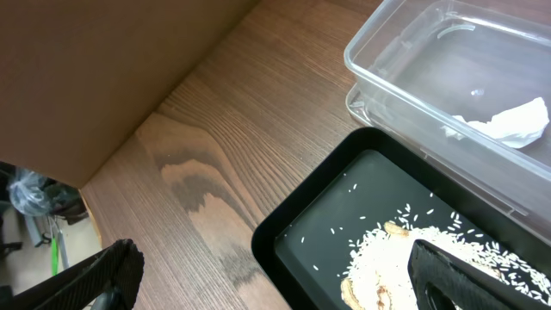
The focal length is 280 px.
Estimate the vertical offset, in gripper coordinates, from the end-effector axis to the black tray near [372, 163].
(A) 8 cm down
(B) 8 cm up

(A) 8 cm down

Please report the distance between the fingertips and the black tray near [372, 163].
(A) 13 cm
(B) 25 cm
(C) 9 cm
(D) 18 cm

(B) 25 cm

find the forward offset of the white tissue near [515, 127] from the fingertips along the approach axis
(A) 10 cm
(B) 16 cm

(B) 16 cm

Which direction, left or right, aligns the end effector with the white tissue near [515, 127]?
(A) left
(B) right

(B) right

